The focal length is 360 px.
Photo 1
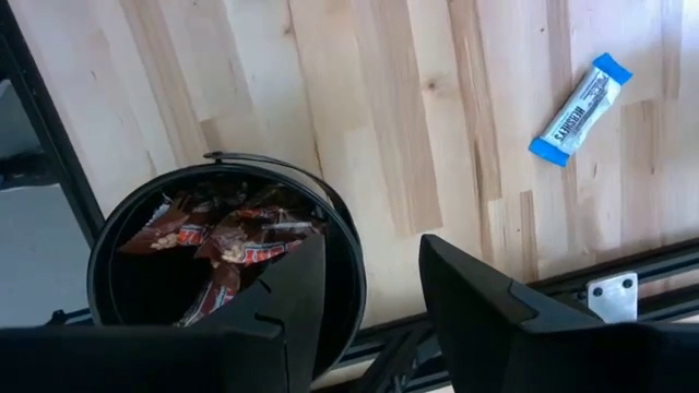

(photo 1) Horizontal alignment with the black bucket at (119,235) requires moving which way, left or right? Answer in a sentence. Relative to the end effector, the black bucket at (119,235) falls on the left.
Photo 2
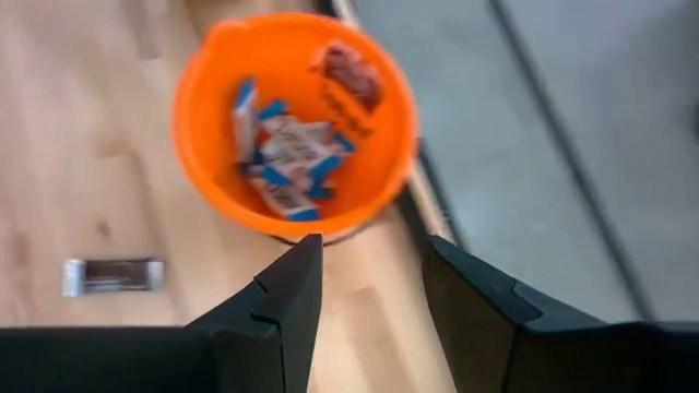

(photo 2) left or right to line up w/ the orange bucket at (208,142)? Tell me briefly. The orange bucket at (208,142) lies to the gripper's left.
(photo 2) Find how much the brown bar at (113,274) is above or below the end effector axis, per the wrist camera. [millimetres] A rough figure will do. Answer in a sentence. According to the wrist camera, the brown bar at (113,274) sits relative to the claw's center line at 124 mm down.
